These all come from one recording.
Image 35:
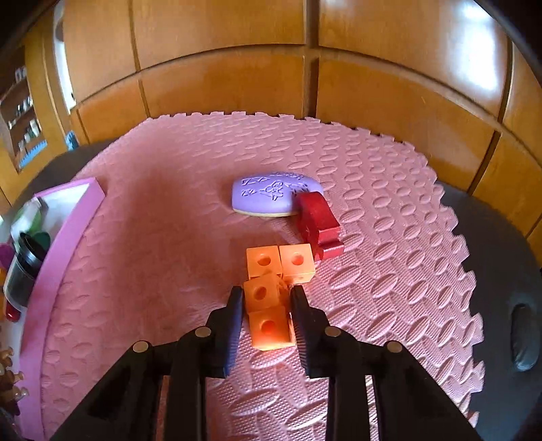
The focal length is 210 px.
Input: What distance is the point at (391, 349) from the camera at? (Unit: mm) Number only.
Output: 63
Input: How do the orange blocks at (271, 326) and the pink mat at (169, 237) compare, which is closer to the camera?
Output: orange blocks
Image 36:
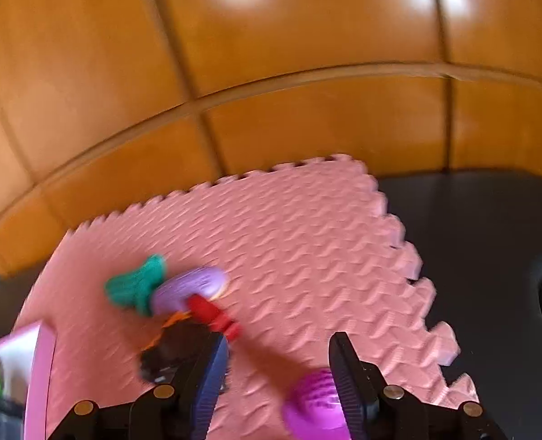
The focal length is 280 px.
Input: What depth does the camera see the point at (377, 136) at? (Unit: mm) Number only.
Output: 404
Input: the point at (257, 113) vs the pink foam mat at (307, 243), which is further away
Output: point at (257, 113)
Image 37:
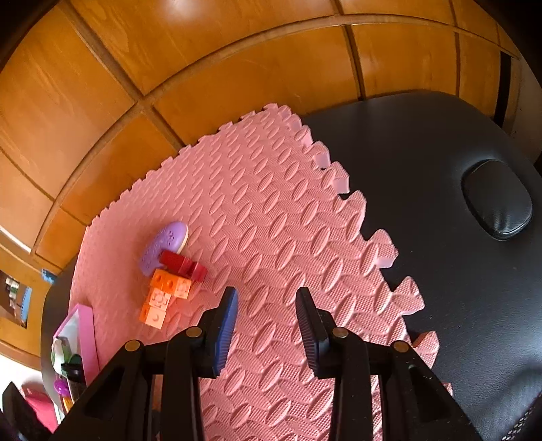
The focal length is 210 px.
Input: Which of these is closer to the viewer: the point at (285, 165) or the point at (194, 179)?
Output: point at (285, 165)
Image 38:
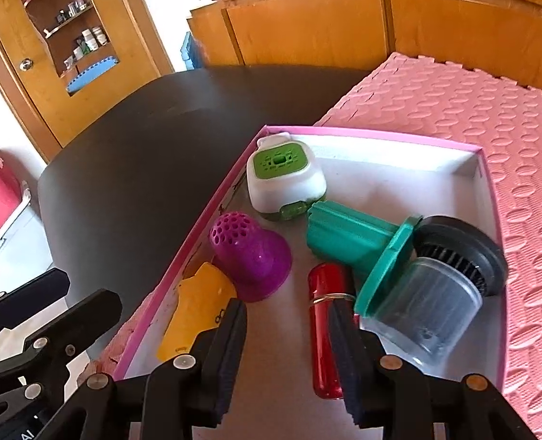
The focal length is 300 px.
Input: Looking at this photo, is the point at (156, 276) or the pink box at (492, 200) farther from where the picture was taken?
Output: point at (156, 276)
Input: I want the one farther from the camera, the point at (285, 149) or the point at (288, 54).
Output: point at (288, 54)
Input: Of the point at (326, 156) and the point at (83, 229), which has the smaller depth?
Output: point at (326, 156)
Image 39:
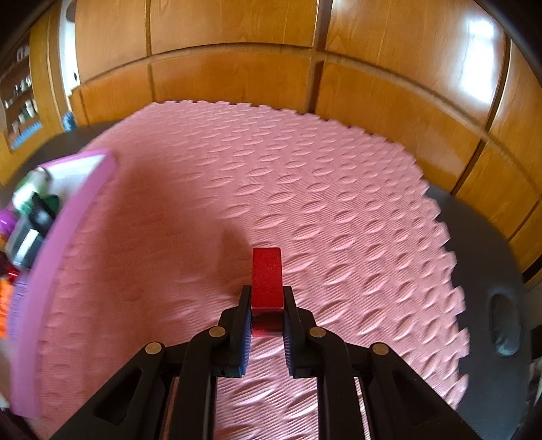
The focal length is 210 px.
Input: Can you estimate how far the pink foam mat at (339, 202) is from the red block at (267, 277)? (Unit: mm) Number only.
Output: 130
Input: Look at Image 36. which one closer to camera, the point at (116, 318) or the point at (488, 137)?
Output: point at (116, 318)
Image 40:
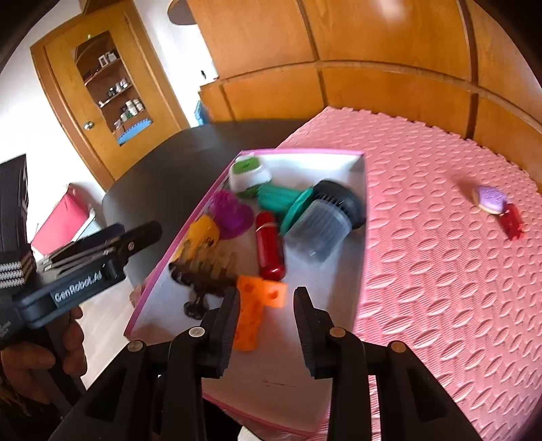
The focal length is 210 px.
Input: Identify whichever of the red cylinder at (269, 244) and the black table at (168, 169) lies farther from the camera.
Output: black table
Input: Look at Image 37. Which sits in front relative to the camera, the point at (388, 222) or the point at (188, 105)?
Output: point at (388, 222)
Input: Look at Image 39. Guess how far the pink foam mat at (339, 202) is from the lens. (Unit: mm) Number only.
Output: 197
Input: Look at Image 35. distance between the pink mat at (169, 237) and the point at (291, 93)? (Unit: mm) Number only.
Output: 310
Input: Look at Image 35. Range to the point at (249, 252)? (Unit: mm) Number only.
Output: 125
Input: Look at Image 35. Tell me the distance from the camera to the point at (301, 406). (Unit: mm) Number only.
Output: 86
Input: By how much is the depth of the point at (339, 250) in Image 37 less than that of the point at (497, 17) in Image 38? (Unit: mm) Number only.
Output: 82
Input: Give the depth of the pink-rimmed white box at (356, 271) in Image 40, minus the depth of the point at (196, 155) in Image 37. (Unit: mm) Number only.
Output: -152
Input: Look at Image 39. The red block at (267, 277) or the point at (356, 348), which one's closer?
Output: point at (356, 348)
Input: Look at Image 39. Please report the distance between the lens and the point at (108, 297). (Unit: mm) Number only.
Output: 116
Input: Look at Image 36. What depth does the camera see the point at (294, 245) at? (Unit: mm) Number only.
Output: 283
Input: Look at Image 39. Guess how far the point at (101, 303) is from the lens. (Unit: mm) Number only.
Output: 112
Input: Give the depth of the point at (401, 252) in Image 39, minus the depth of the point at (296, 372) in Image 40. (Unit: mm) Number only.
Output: 34
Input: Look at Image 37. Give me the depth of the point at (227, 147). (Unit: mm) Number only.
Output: 299
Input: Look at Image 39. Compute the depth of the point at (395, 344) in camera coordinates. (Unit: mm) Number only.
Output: 114
